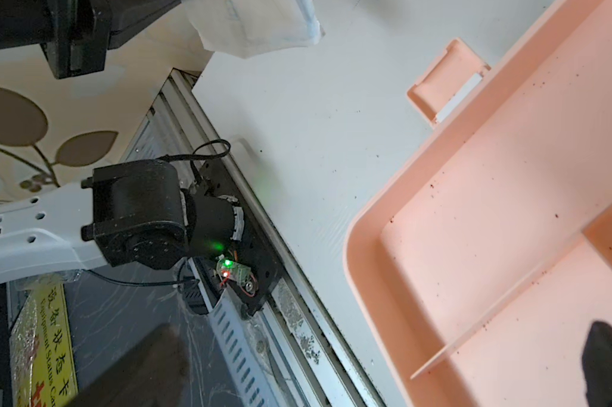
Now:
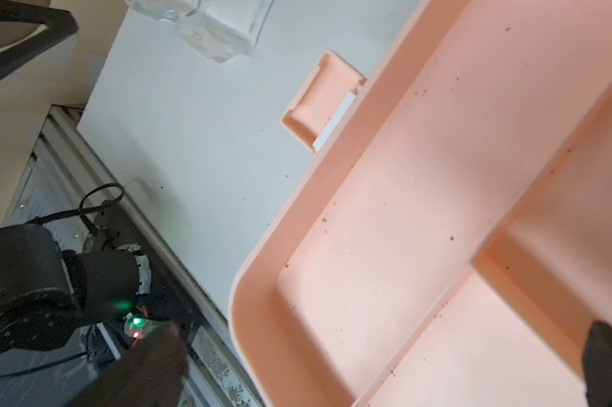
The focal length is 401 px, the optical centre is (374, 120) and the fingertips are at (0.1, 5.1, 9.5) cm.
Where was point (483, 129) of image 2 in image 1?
[598, 123]
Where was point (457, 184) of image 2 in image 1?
[567, 169]
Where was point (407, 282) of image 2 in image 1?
[507, 249]
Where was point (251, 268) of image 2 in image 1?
[364, 217]
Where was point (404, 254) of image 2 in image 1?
[507, 225]
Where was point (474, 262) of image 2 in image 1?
[582, 236]
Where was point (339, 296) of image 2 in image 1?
[439, 254]
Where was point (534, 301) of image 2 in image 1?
out of view
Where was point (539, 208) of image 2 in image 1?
out of view
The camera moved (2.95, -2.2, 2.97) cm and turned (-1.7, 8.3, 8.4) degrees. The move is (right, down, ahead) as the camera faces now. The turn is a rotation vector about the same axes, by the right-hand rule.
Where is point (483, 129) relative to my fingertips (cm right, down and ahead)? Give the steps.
Match in image 1: (598, 123)
Lens distortion: small
Corrected for the turn = (598, 123) rotated by (1.7, -8.3, -8.4) degrees = (525, 85)
Shift in y = 85 - 129 = -44 px
Pixels from centre = 85 - 120 = -35 px
Depth = (focal length * move down - pixels from centre * move ahead) / shift = (401 * (-2.2) - (-35) * 2.97) / (-44) = (-882.2 - (-103.95)) / (-44) = -778.25 / (-44) = 17.7 cm
Right of the camera = (x - centre x) * depth / focal length = (483 - 374) * 17.7 / 401 = 4.8 cm
Down from the camera = (y - centre y) * depth / focal length = (129 - 120) * 17.7 / 401 = 0.4 cm
From the fingertips = (right, down, depth) - fingertips = (4.8, 0.4, 17.7) - (0.1, 5.1, 9.5) = (4.7, -4.7, 8.2) cm
Between the fingers? no
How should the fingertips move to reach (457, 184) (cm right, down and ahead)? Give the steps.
Match in image 1: (567, 169)
Lens distortion: small
Corrected for the turn = (567, 169) rotated by (1.7, -8.3, -8.4) degrees = (503, 132)
Shift in y = 132 - 184 = -52 px
Pixels from centre = 132 - 120 = 12 px
Depth = (focal length * move down - pixels from centre * move ahead) / shift = (401 * (-2.2) - 12 * 2.97) / (-52) = (-882.2 - 35.64) / (-52) = -917.84 / (-52) = 17.7 cm
Right of the camera ≈ 3.7 cm
Down from the camera ≈ 2.6 cm
From the fingertips = (right, down, depth) - fingertips = (3.7, 2.6, 17.7) - (0.1, 5.1, 9.5) = (3.6, -2.5, 8.2) cm
Between the fingers? no
